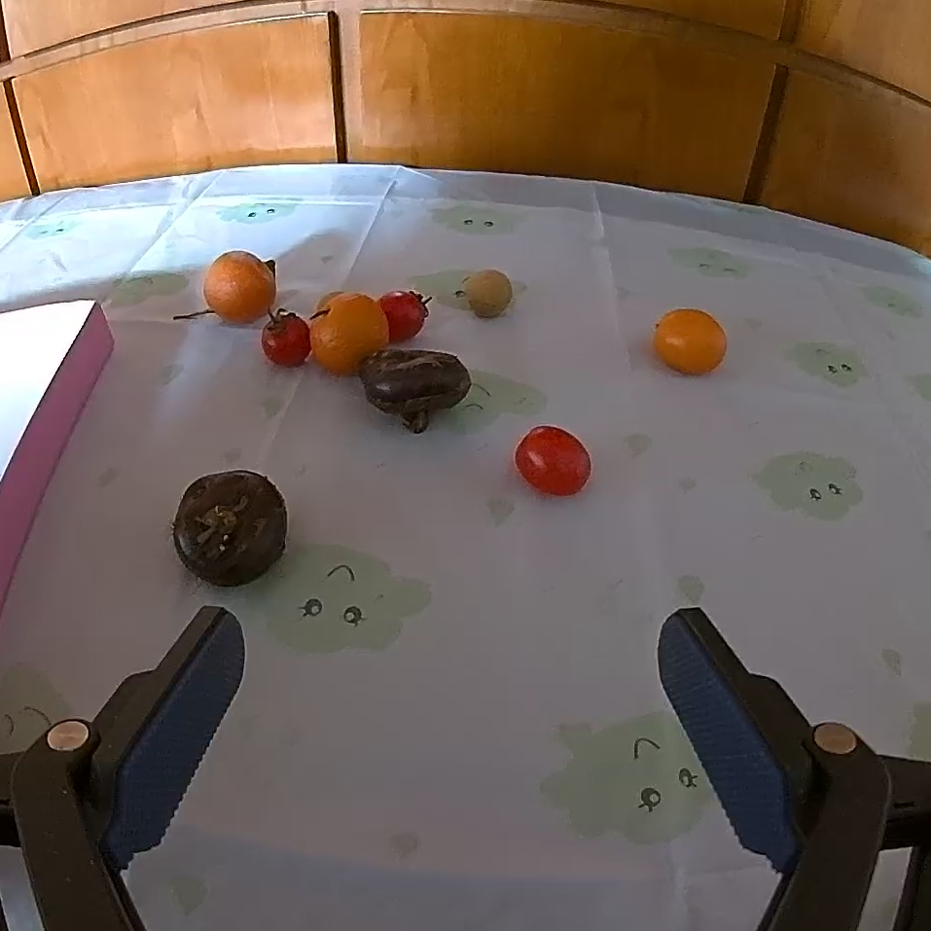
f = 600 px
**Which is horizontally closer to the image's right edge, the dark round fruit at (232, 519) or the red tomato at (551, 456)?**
The red tomato

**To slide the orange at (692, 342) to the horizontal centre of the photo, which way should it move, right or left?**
Left

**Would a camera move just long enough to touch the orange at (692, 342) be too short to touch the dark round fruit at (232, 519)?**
No

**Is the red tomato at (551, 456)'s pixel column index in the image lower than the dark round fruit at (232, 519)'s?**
No

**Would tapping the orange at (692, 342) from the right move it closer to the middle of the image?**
Yes

